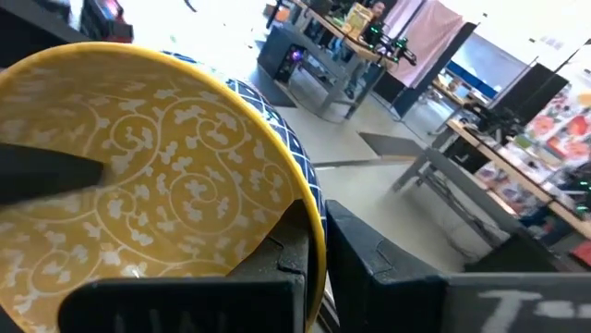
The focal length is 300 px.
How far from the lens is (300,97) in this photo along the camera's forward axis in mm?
3614

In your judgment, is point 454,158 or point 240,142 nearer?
point 240,142

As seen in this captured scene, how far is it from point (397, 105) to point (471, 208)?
3.01 meters

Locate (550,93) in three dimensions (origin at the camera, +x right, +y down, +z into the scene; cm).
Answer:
(287.8, -81.6, 333.0)

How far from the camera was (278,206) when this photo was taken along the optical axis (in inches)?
4.83

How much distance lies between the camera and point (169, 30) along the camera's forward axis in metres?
3.15

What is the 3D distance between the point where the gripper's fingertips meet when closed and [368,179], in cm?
291.6

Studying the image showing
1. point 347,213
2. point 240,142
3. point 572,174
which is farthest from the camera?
point 572,174

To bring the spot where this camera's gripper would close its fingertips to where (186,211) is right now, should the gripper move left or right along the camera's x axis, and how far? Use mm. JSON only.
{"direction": "left", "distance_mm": 60}

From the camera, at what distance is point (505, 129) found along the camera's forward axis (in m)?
2.61

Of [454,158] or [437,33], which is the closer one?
[454,158]

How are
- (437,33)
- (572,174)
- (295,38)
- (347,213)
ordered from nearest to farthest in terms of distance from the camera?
(347,213) → (572,174) → (295,38) → (437,33)

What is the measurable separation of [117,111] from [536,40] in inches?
229.16

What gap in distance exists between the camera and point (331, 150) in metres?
3.02

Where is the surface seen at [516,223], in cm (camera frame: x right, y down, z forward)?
(174.8, 44.7, 233.6)

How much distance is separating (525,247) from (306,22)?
334.4cm

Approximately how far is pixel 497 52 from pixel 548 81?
1628 mm

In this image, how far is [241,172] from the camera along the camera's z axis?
128mm

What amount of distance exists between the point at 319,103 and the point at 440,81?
2.72 m

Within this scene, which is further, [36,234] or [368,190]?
[368,190]

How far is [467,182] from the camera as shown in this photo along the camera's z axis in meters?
2.61

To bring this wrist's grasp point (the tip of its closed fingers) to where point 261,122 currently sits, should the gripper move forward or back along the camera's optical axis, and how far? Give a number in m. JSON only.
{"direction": "back", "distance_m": 0.027}

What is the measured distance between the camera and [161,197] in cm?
13.5

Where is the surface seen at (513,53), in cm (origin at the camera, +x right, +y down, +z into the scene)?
(331.6, -171.4, 448.5)

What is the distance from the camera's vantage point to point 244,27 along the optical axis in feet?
14.07

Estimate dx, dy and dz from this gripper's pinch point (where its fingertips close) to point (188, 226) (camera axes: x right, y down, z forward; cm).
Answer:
(-5.9, 0.9, 2.7)

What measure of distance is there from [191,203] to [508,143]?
311.8 centimetres
